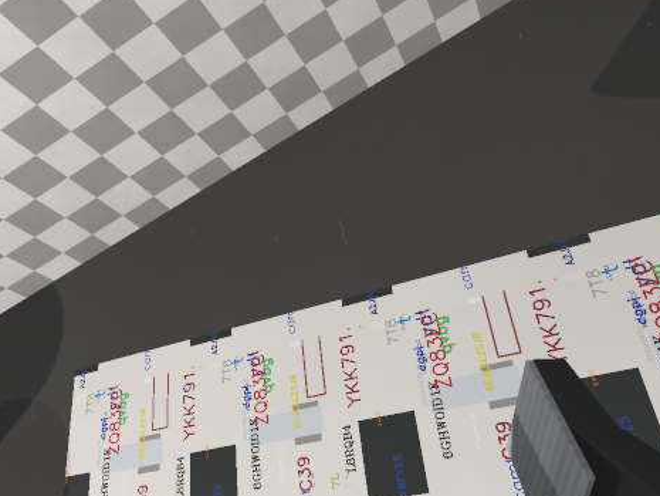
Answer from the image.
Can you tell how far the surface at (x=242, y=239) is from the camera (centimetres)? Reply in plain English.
The surface at (x=242, y=239) appears at a camera distance of 29.3 cm.
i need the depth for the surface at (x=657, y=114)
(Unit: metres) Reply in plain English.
Seen from the camera, the surface at (x=657, y=114) lies at a depth of 0.241 m.
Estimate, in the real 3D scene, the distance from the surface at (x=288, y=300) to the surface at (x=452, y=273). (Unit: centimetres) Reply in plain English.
The distance separating the surface at (x=288, y=300) and the surface at (x=452, y=273) is roughly 6.9 cm.
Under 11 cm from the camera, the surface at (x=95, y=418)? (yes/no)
no
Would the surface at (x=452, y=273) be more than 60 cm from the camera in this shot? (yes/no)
no
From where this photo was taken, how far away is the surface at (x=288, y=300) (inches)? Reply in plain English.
The range from the camera to the surface at (x=288, y=300) is 10.6 in.
